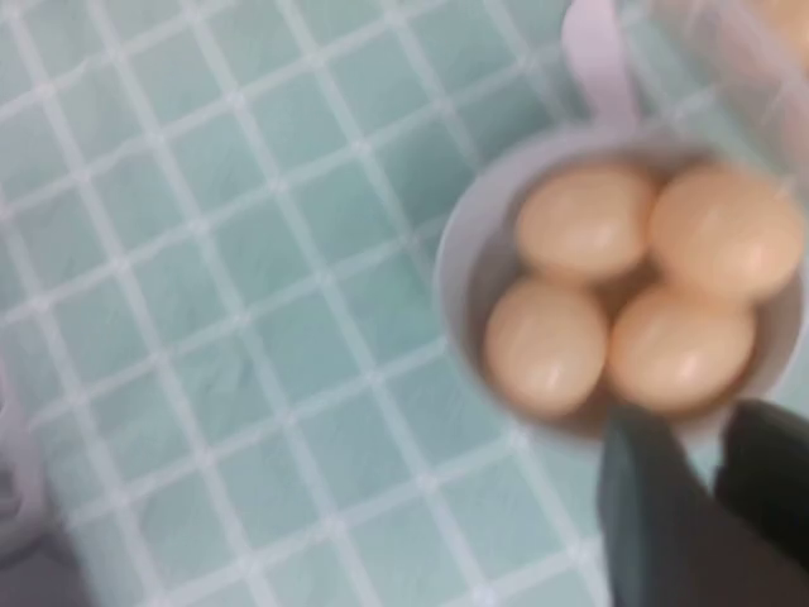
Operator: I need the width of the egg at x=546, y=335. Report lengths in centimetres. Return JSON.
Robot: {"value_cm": 4.3}
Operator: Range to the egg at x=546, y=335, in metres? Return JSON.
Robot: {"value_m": 0.264}
